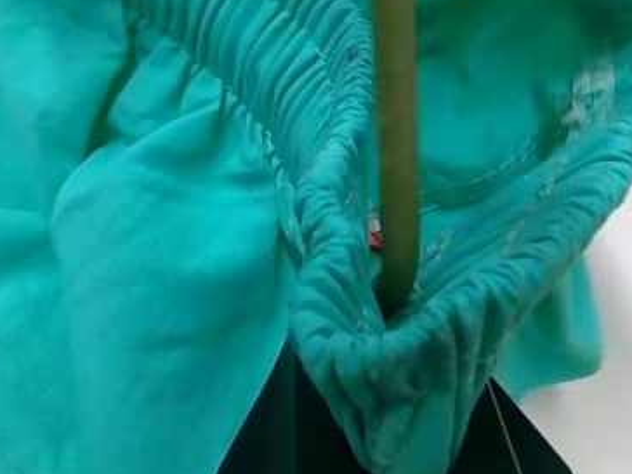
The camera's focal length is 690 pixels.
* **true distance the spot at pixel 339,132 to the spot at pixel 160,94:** 40 mm
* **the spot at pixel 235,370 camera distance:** 92 mm
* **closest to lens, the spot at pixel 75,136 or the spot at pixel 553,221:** the spot at pixel 553,221
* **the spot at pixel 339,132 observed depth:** 75 mm
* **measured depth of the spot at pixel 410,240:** 70 mm
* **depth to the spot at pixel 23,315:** 100 mm
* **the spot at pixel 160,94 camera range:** 104 mm
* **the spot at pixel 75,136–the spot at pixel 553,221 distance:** 71 mm
